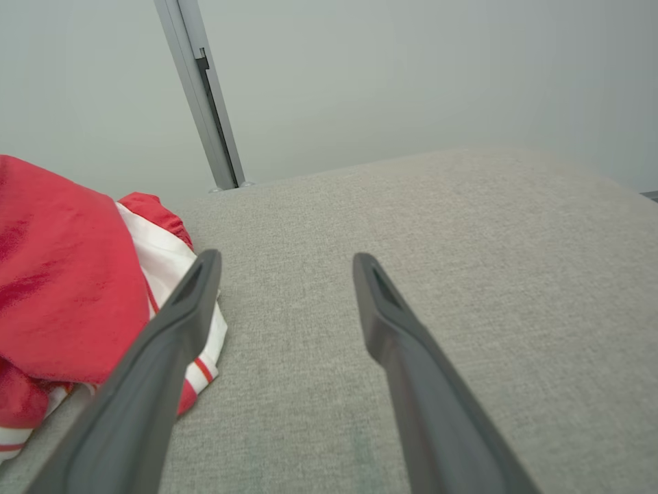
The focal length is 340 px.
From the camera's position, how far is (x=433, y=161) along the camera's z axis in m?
0.392

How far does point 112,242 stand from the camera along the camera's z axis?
193mm

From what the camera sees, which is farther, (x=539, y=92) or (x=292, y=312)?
(x=539, y=92)

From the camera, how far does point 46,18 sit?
1.567 ft

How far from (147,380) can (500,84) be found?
74.1 centimetres

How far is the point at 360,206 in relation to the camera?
0.314 m

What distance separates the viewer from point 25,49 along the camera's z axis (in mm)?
495

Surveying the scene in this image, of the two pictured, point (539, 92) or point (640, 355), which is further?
point (539, 92)

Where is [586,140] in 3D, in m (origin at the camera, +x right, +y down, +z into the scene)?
(0.516, -0.214, 0.713)

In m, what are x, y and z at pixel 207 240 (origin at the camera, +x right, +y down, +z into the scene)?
(-0.109, -0.006, 0.290)

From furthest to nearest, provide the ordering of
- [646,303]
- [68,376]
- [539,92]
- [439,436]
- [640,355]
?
[539,92], [646,303], [640,355], [68,376], [439,436]

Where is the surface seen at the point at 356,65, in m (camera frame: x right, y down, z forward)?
(0.048, -0.318, 0.588)

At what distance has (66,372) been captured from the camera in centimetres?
15.5

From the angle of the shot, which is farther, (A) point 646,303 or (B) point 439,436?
(A) point 646,303

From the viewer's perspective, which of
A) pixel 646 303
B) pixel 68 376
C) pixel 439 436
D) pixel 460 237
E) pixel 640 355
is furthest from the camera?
pixel 460 237

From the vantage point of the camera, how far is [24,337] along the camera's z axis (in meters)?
0.155

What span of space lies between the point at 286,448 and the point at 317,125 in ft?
1.921

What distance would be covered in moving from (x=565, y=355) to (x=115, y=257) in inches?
9.93

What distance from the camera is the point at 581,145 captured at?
2.359ft

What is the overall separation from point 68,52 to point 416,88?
0.613 meters

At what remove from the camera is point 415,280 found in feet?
0.749

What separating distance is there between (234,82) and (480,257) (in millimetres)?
526

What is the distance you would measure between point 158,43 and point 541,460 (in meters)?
0.687
